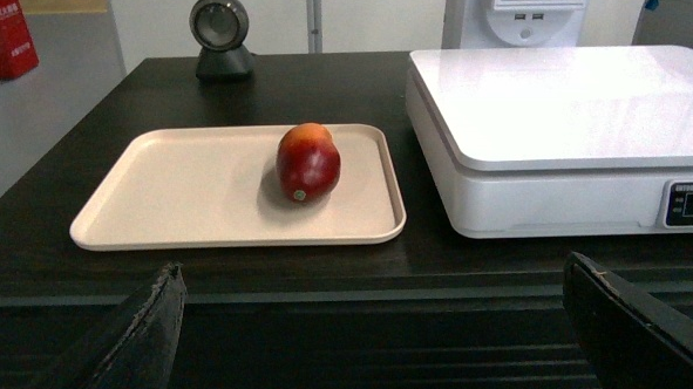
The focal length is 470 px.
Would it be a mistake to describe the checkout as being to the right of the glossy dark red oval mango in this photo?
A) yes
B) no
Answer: A) yes
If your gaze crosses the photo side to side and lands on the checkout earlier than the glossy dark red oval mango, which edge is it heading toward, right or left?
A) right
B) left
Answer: A) right
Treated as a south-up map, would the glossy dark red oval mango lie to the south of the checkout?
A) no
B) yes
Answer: B) yes
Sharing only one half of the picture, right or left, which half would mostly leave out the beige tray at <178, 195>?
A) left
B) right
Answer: B) right
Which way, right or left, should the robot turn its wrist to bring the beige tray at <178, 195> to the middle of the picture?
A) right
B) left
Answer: B) left
